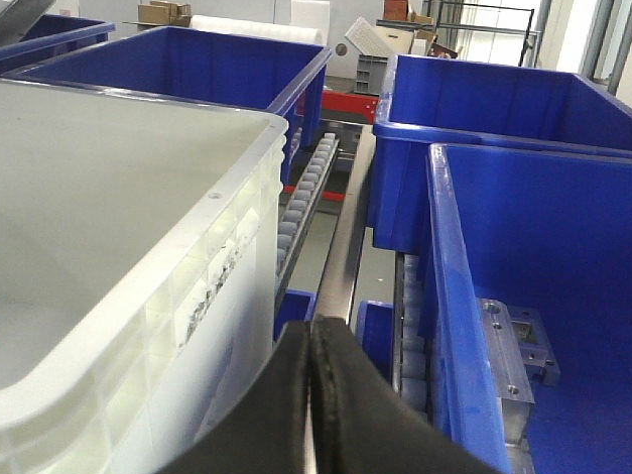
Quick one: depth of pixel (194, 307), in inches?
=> Around 9.1 inches.
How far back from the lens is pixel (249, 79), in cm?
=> Around 100.1 centimeters.
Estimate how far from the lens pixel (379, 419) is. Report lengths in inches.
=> Around 3.0 inches.
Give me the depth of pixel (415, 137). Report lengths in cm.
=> Around 57.7 centimeters.
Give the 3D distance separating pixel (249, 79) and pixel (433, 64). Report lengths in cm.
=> Around 37.0 centimeters.
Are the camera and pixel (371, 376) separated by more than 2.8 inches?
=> Yes.
